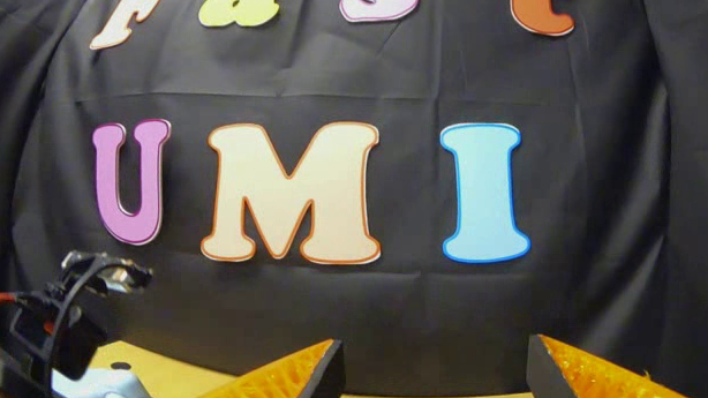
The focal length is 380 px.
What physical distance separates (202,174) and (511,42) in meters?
0.776

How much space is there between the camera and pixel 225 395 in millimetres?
103

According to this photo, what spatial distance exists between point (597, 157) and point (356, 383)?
75.9cm

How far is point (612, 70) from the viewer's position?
0.684 metres

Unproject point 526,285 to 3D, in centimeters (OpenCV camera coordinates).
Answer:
(33.8, 20.4, 66.2)

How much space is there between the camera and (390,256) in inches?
27.00

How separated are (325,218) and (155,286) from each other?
1.514 ft

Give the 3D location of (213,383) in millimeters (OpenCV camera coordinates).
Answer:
(-353, 477, 713)

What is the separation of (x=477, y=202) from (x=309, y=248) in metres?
0.342

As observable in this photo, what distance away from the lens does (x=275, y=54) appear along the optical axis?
782mm

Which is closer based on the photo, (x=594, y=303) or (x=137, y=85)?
(x=594, y=303)

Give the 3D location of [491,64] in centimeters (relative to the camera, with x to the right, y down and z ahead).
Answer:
(29.7, -34.5, 72.8)

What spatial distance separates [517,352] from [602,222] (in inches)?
14.90

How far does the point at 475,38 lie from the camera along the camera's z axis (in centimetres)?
73.9

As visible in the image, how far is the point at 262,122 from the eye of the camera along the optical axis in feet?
2.466

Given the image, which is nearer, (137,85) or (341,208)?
(341,208)

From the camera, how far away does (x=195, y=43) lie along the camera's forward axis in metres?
0.807

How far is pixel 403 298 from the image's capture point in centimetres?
67.3

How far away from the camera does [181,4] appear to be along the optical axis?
842 mm

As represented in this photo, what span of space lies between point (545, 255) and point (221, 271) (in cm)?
66.9
